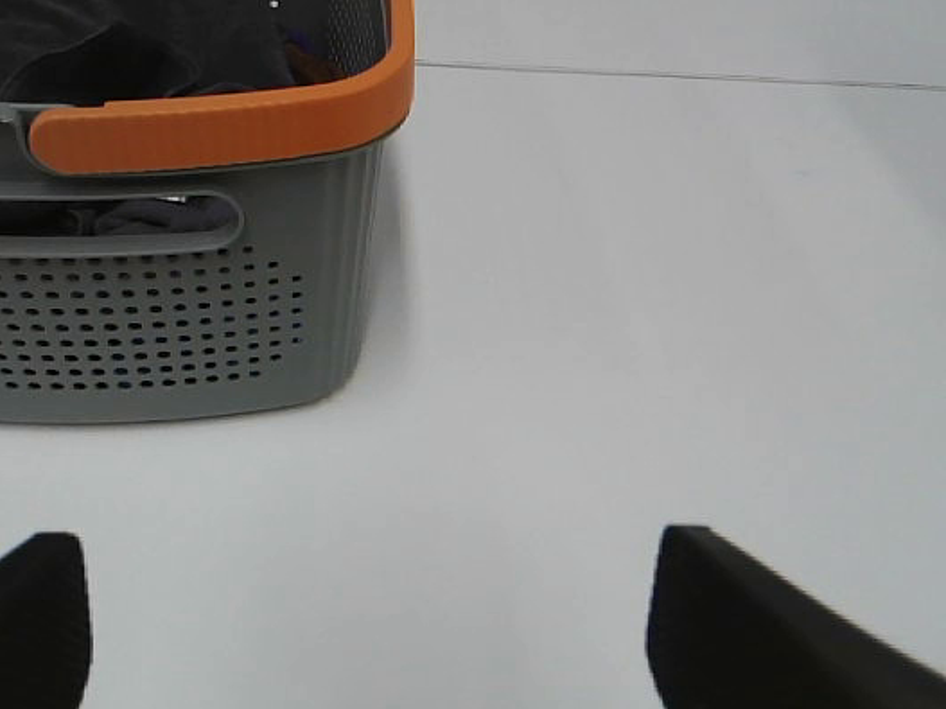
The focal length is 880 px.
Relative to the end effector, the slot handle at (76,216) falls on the left.
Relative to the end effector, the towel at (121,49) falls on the left.
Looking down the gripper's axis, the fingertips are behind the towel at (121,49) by 0.424 m.
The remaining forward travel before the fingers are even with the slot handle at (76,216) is 0.300 m.
